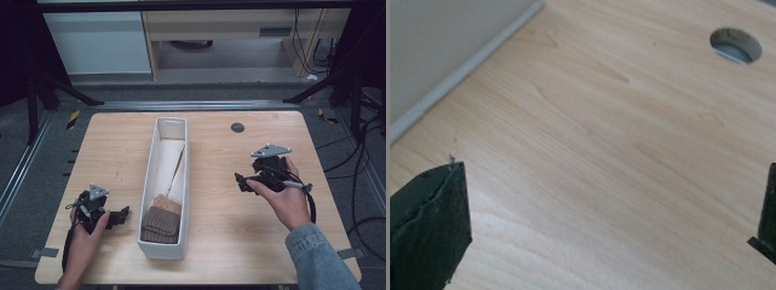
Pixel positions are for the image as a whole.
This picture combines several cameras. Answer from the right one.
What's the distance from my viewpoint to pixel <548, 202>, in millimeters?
231
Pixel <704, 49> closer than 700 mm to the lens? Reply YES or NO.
YES.
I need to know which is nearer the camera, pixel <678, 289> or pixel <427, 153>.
pixel <678, 289>
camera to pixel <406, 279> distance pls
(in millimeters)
64
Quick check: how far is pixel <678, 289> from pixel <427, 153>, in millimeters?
186
